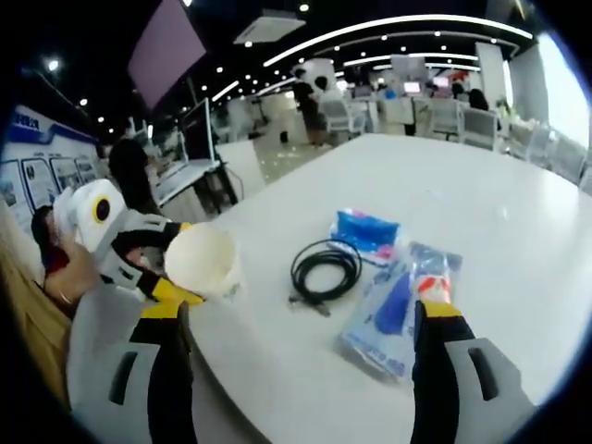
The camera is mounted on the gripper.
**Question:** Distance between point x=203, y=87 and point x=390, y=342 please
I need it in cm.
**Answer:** 603.6

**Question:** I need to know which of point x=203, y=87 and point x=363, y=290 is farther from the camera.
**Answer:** point x=203, y=87

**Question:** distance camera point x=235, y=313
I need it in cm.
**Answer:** 28.4

